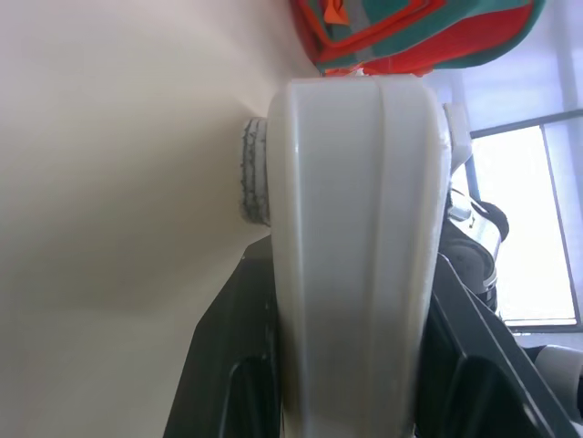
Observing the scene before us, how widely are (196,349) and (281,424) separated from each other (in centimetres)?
2.1

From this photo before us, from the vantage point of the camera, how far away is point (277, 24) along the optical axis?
9.39 inches

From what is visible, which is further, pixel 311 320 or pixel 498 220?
pixel 498 220

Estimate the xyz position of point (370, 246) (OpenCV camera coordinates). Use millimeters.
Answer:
(12, 4, 56)

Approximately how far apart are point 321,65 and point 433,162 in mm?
263

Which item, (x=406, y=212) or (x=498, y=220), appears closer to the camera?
(x=406, y=212)

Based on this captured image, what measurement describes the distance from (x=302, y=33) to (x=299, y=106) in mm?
246

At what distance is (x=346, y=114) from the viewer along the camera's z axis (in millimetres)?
55

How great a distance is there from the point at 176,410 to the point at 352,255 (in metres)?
0.034

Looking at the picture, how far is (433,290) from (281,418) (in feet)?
0.110

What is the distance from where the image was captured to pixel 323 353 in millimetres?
60

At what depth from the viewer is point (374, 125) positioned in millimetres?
55

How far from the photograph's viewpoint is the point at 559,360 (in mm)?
311

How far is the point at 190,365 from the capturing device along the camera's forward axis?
54 mm

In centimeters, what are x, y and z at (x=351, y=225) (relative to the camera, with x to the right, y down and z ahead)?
(0.9, 0.1, 5.5)

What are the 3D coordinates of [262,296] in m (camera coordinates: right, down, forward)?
(-0.005, 0.013, 0.063)

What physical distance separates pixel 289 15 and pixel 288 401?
0.260 m

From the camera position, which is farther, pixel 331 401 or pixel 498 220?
pixel 498 220

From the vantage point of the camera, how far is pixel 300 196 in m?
0.055

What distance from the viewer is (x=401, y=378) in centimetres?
6.0

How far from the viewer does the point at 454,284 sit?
6.4 centimetres
